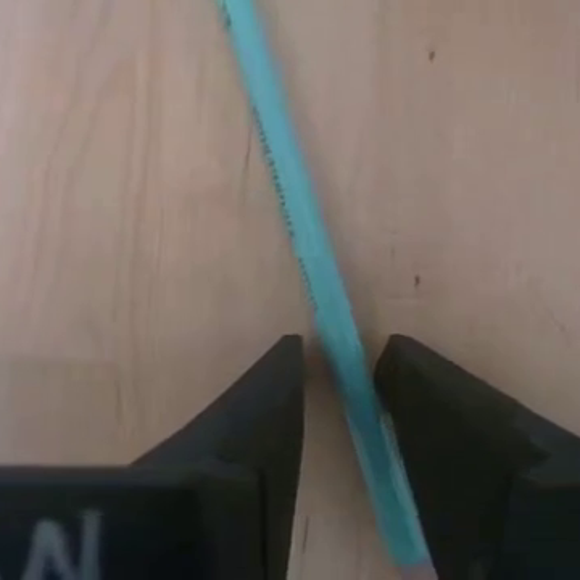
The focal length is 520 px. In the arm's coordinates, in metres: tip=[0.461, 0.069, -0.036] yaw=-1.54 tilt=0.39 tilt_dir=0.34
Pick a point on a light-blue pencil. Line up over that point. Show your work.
Light-blue pencil: at (297, 226)
Where the gripper would land: (347, 374)
Gap right in the picture ≈ -0.010 m
Gap up in the picture ≈ 0.031 m
Picture right, in the arm's axes = (cos(yaw), sin(yaw)) = (cos(-1.54), sin(-1.54)) = (0.031, -1.000)
Picture up, in the arm's axes = (-sin(yaw), cos(yaw)) = (1.000, 0.031)
Move = gap right × picture right + gap up × picture up = -0.010 × (0.031, -1.000) + 0.031 × (1.000, 0.031) = (0.031, 0.011) m
New position = tip + move = (0.461, 0.069) + (0.031, 0.011) = (0.492, 0.080) m
Distance to move = √(0.031² + 0.011²) = 0.033 m
Lined up already (within 0.02 m)? 0.033 ≥ 0.02, so no
